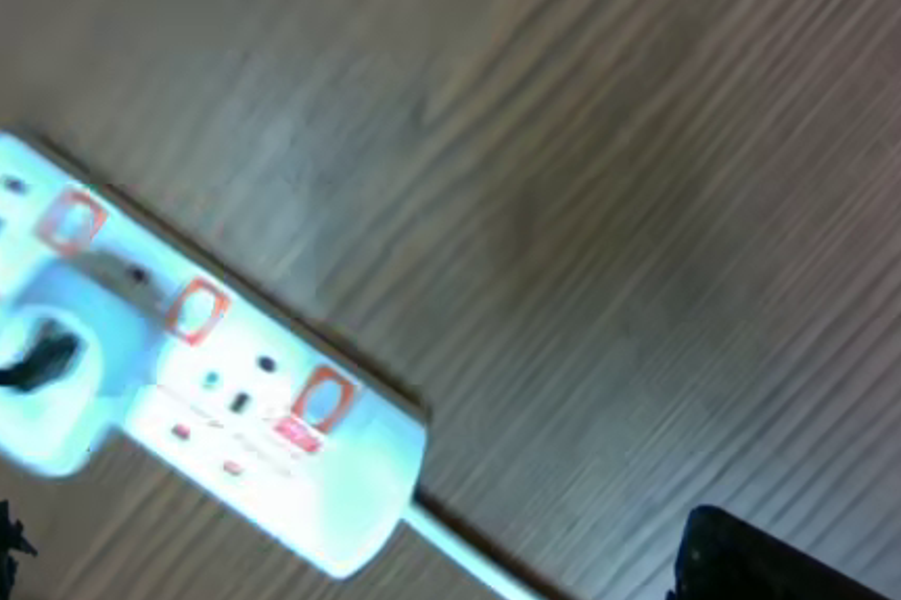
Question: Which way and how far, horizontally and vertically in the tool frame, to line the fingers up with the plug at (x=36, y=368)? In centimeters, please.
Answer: The gripper should go 9.5 cm to the left and 3.5 cm down.

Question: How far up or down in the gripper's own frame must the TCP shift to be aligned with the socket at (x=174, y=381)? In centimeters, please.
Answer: You'd move 5.8 cm down.

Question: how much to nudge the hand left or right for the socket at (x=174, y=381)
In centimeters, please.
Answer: Estimate: 6.4 cm to the left.

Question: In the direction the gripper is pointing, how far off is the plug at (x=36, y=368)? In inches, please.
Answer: It's 4.0 in.

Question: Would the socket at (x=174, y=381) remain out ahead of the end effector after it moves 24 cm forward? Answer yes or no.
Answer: No.

